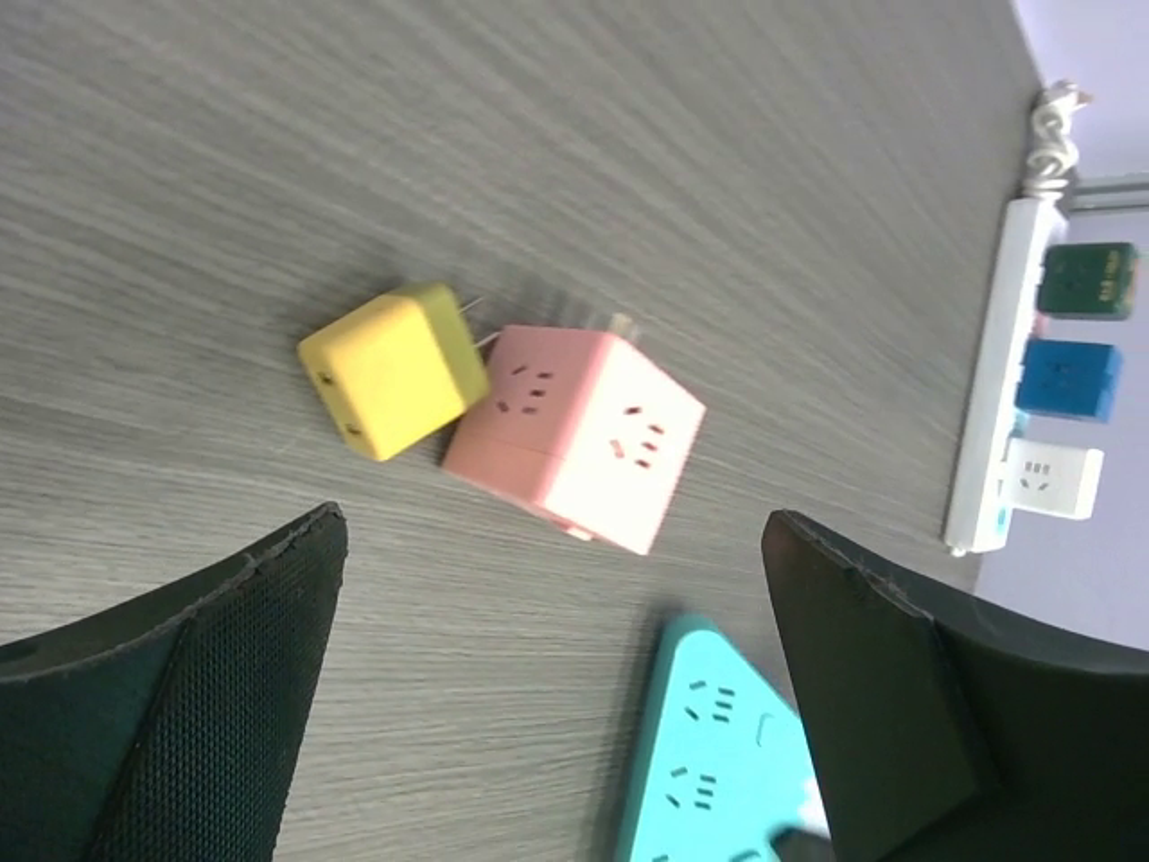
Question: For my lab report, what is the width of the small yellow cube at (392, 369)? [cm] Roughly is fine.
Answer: 5

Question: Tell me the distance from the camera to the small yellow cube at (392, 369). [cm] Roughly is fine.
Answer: 20

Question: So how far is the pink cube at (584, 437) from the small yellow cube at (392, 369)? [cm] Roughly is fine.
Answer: 6

